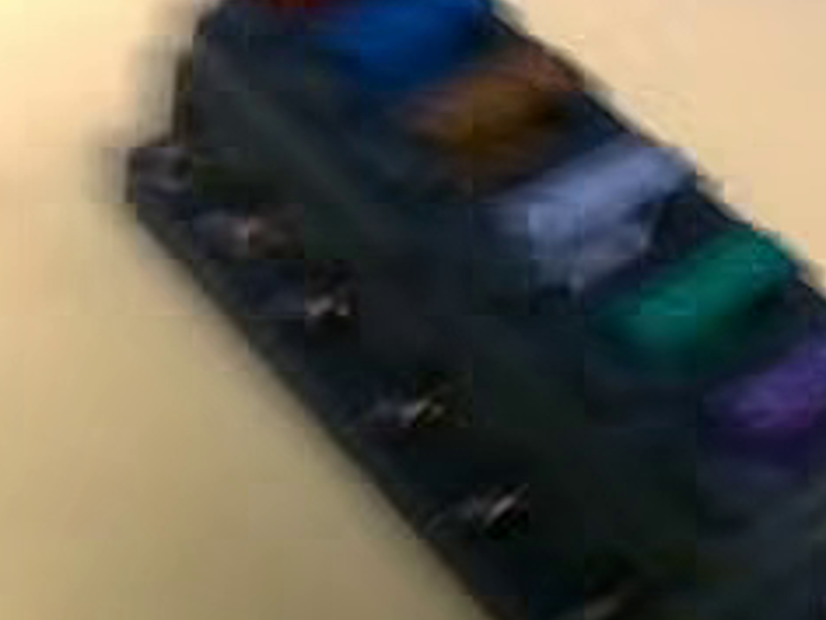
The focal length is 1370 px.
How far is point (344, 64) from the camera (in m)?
0.161
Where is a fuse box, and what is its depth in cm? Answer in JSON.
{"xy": [603, 387], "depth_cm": 13.6}
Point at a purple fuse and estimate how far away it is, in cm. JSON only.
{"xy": [789, 397], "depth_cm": 13.2}
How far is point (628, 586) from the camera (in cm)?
14.1
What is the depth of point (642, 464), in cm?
13.4
